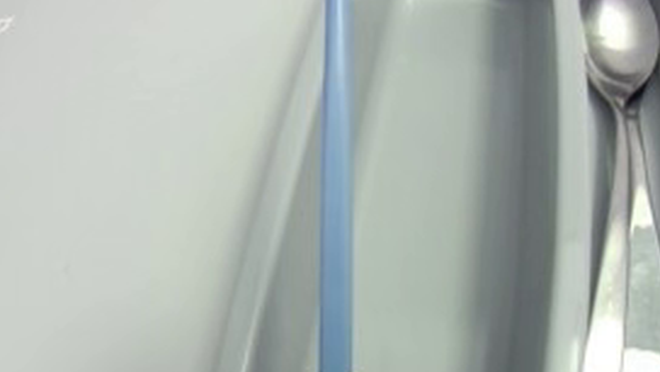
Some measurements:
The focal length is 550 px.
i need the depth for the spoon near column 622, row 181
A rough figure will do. 191 mm
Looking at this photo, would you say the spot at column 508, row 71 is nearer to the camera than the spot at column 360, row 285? no
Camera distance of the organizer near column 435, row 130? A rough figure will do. 224 mm
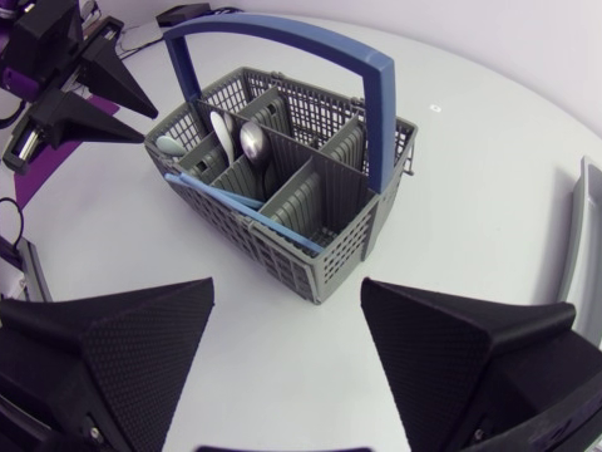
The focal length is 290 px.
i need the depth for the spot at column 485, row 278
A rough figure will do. 258 mm
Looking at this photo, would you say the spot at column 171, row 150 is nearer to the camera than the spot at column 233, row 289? yes
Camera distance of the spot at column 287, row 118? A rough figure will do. 314 mm
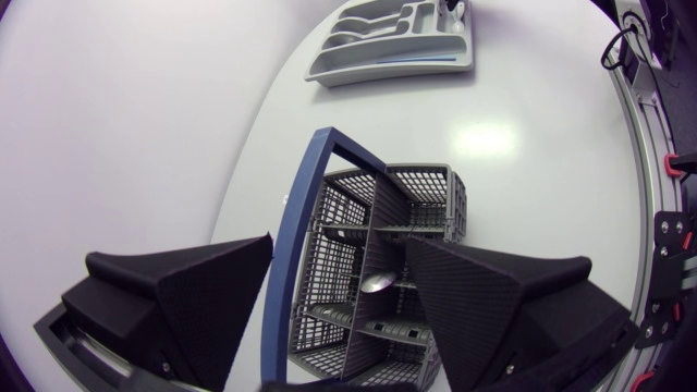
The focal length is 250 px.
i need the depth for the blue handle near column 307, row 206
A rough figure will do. 149 mm
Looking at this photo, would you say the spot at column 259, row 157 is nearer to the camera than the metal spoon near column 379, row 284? no
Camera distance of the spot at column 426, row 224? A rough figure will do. 298 mm
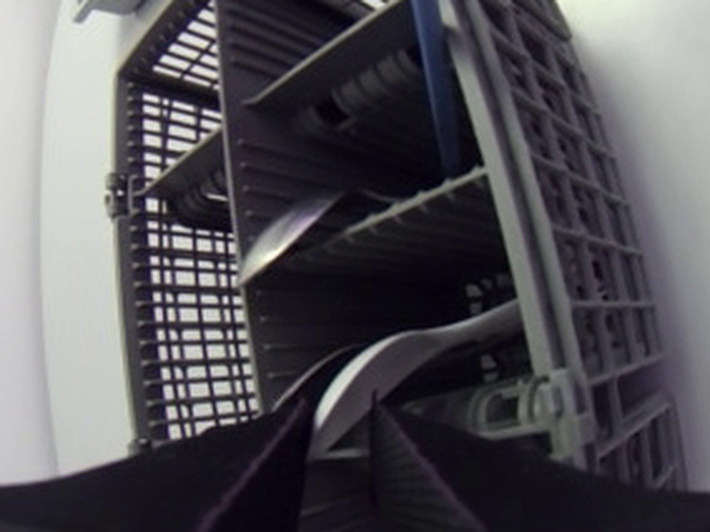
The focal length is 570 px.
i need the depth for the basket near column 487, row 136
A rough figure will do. 100 mm
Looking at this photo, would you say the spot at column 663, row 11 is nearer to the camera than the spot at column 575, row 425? no
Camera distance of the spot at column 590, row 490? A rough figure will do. 52 mm
